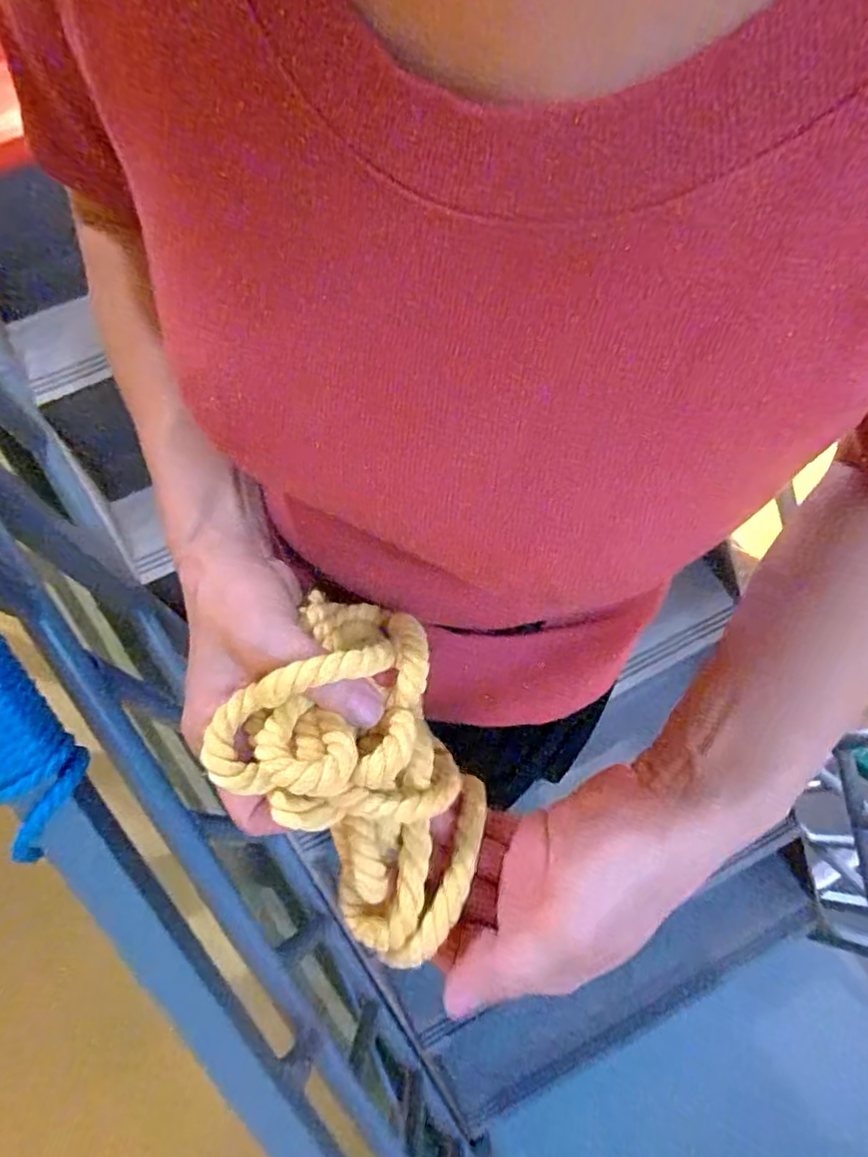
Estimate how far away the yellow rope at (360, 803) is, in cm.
26.4
